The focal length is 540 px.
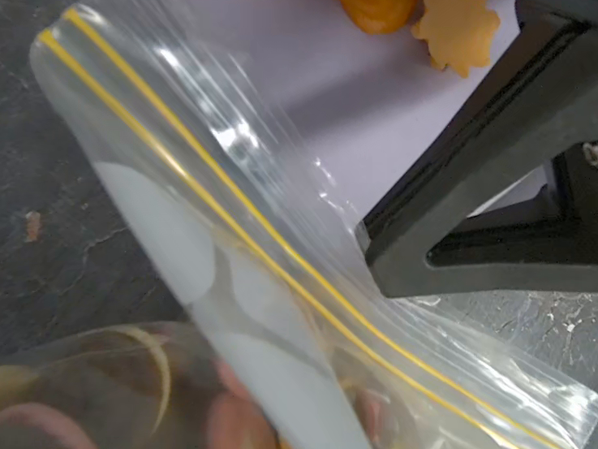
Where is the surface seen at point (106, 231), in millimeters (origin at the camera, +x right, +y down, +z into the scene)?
(-61, 2, 197)

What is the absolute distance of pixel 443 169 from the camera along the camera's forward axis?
0.421ft

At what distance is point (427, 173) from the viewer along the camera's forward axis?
13.3 cm

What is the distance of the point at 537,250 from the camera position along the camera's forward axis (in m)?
0.133

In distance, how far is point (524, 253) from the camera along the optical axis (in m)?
0.133

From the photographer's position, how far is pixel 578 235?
13.1 cm

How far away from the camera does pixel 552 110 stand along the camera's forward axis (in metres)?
0.109

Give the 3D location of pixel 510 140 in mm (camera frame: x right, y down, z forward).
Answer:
(48, -18, 115)

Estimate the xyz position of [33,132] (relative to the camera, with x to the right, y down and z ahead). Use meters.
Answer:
(-0.082, -0.028, 0.192)

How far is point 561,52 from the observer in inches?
4.44

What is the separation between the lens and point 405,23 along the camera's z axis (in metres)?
0.237

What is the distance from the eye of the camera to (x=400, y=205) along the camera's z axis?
0.450 feet
